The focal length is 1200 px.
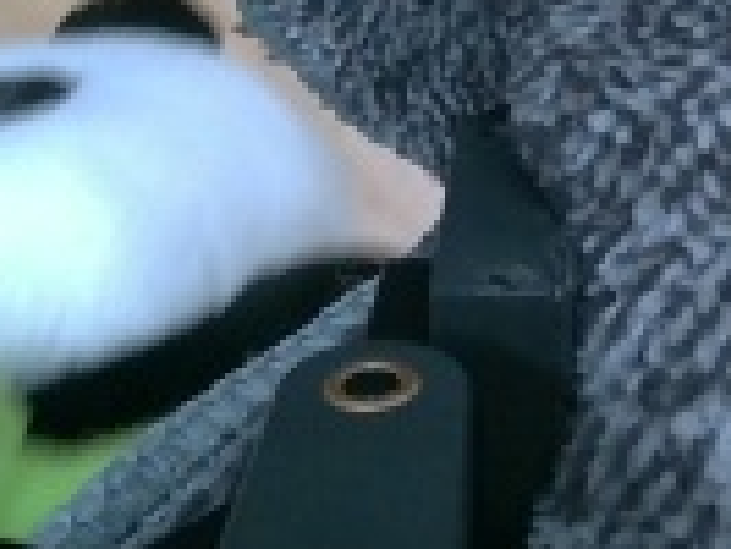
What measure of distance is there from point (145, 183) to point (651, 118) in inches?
5.66

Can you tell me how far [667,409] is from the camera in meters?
0.072

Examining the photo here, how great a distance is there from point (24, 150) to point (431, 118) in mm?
130

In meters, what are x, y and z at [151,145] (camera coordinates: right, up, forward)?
(-0.037, 0.024, 0.221)

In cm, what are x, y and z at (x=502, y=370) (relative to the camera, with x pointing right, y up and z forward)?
(0.9, -0.6, 7.7)

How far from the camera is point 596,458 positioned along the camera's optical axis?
7.4cm

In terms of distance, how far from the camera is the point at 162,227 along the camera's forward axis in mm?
211

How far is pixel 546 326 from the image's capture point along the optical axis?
0.249 feet

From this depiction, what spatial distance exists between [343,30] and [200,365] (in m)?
0.110

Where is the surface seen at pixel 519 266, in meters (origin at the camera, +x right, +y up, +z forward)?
(0.010, 0.001, 0.079)

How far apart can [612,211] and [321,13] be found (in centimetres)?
4.0

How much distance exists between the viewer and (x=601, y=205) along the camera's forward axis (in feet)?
0.266

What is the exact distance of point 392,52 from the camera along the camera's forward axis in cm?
10.4

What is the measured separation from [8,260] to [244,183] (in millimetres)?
42

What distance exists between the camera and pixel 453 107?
0.329ft

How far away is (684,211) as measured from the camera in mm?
78

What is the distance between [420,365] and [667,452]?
0.052ft

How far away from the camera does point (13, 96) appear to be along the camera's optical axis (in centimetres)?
23.1
